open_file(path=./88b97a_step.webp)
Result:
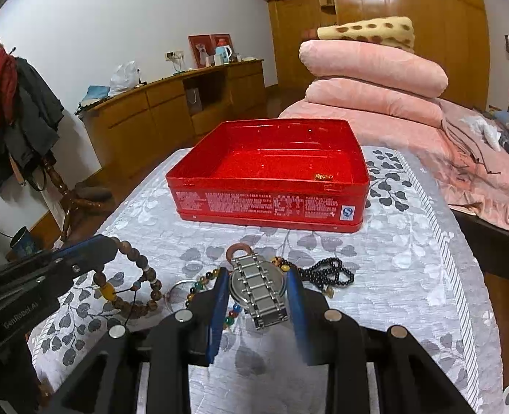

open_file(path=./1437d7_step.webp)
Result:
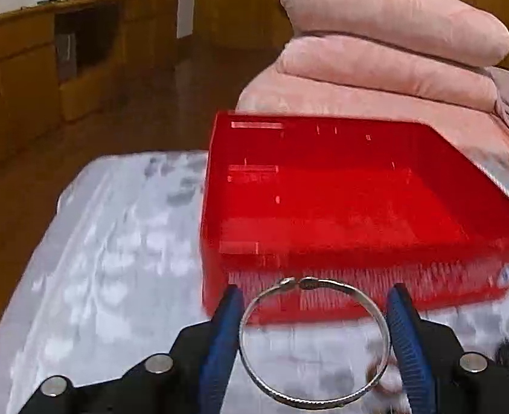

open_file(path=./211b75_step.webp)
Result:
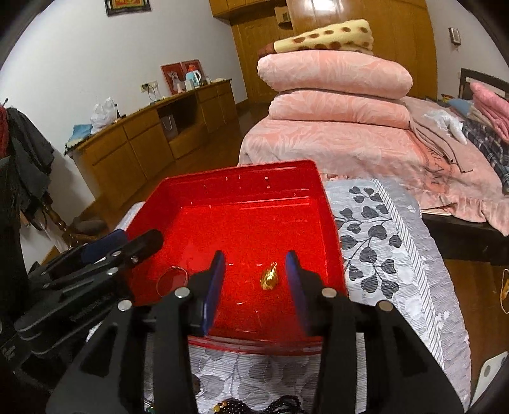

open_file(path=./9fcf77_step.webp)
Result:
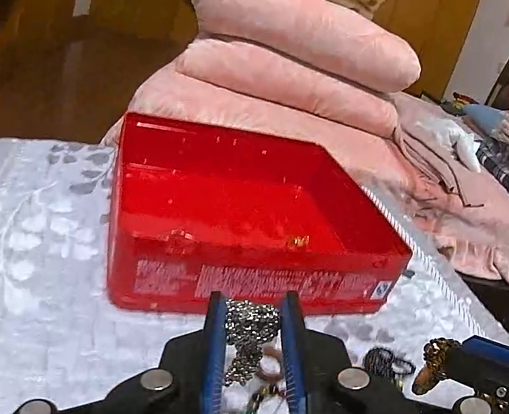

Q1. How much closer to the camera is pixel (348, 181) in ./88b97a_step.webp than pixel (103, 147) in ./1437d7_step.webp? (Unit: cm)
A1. 122.7 cm

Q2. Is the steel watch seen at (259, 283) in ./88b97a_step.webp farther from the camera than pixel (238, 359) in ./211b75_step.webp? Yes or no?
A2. No

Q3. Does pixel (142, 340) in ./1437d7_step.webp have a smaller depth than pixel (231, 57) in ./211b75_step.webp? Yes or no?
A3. Yes

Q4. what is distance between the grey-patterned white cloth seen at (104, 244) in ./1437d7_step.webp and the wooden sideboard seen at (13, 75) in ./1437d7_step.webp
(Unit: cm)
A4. 145.7 cm

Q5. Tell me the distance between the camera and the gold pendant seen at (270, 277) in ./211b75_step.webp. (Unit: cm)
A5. 19.5 cm

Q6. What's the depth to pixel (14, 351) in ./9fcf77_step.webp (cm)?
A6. 20.7 cm

